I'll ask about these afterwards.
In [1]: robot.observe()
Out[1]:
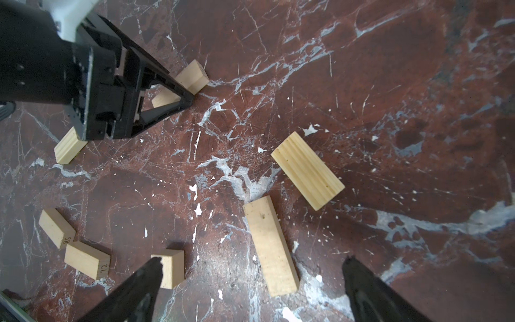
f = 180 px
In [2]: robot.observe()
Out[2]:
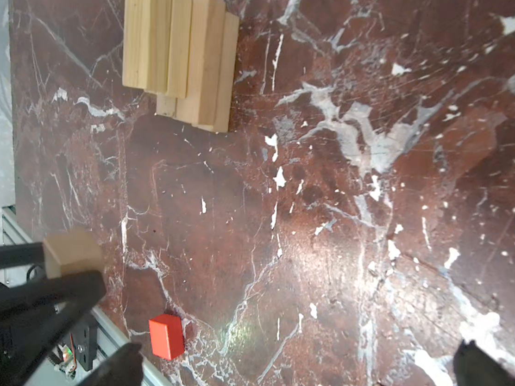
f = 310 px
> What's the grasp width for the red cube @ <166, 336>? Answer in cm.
3.3
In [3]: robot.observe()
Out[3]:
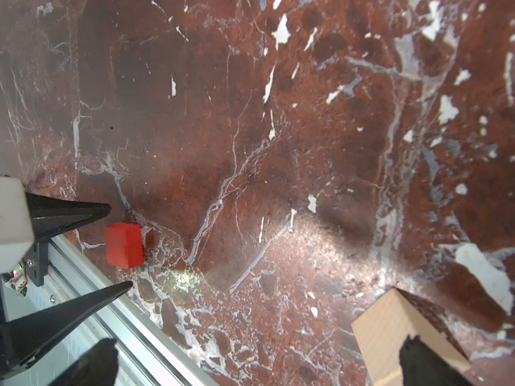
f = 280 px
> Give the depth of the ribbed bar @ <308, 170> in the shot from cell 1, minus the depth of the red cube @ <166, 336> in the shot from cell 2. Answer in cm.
-12.6
